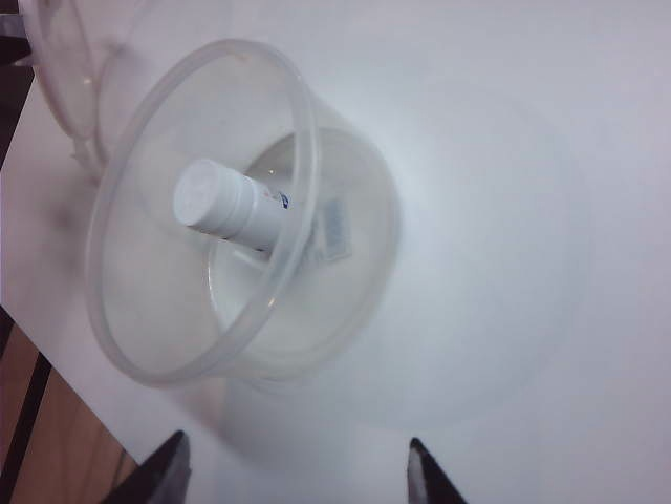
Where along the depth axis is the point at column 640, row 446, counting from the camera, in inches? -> Roughly 5.9 in
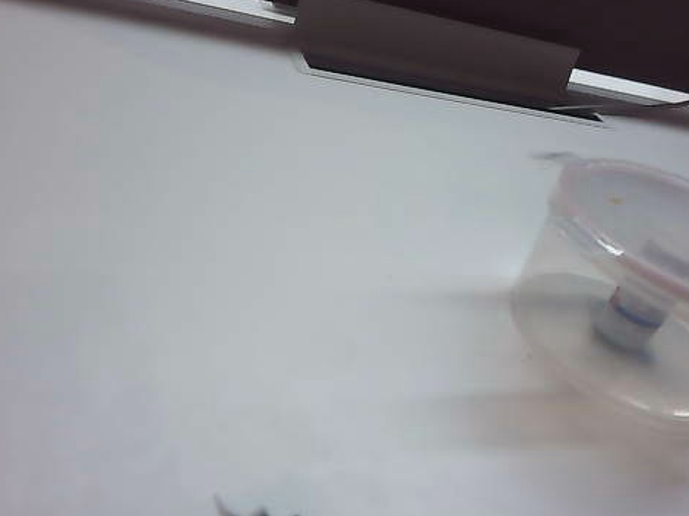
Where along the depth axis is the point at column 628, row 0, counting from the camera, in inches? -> Roughly 33.6 in
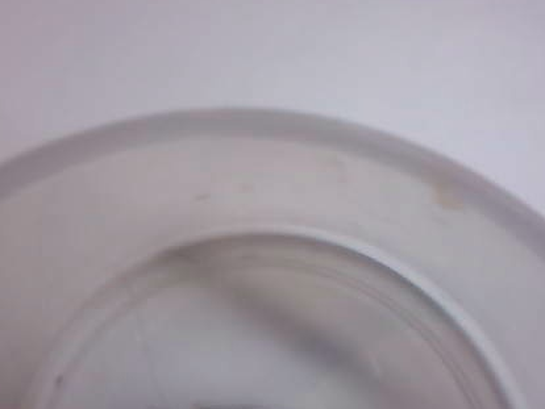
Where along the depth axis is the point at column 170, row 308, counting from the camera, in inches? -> Roughly 6.6 in
